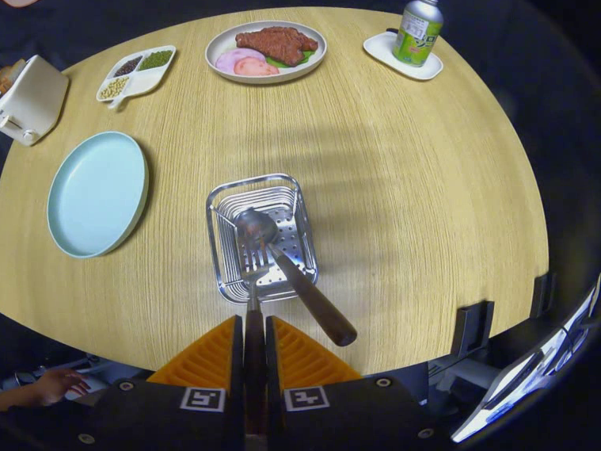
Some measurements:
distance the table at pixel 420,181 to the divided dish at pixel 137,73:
528mm
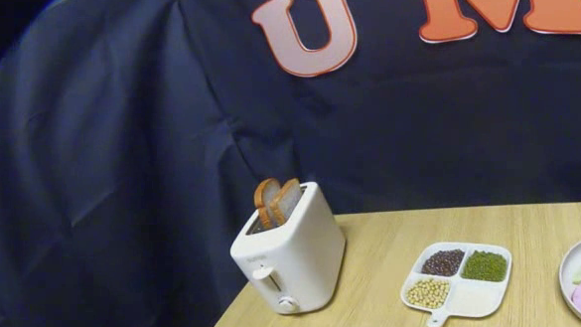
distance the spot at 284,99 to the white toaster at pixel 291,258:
548mm
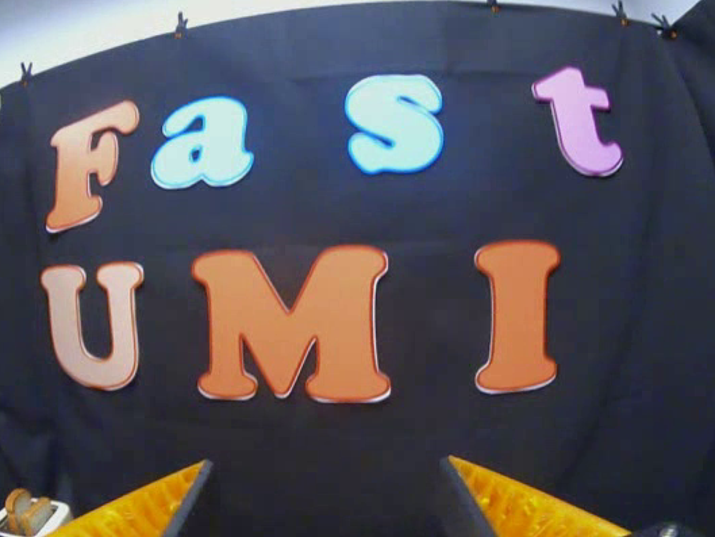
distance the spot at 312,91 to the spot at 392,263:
449mm
